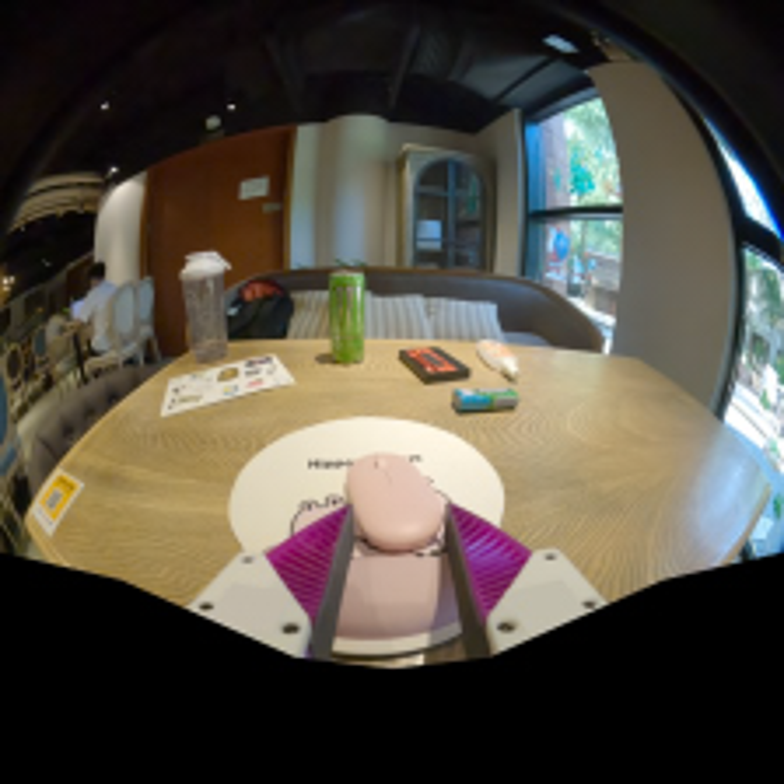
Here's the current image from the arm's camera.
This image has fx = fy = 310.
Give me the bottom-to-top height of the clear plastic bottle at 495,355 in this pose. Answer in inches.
I'd say 1.0 in.
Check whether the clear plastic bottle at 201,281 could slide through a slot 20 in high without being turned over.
yep
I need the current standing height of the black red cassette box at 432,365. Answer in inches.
Its top is 0.7 in up.
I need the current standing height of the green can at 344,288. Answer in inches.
It's 5.5 in tall.
